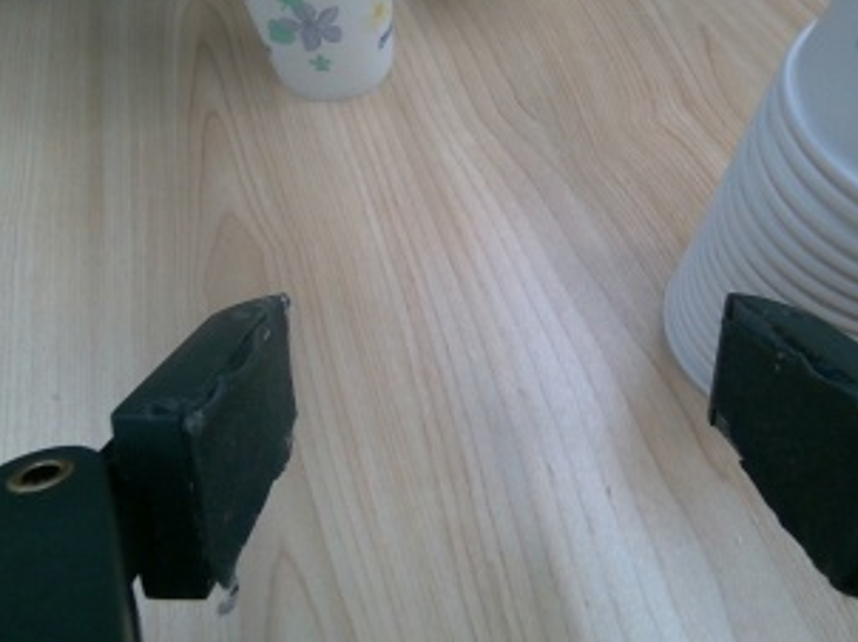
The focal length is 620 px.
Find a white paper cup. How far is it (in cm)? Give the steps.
Location: (319, 1)
Edge pixels: (259, 29), (393, 29)
Apparent span = 393 − 259 = 134 px
True span ≈ 5.3 cm
Distance from the camera = focal length × true span ÷ apparent span = 620 × 5.3 ÷ 134 = 24.5 cm
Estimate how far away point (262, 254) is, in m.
0.23
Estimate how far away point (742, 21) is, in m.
0.29
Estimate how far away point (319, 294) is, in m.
0.22
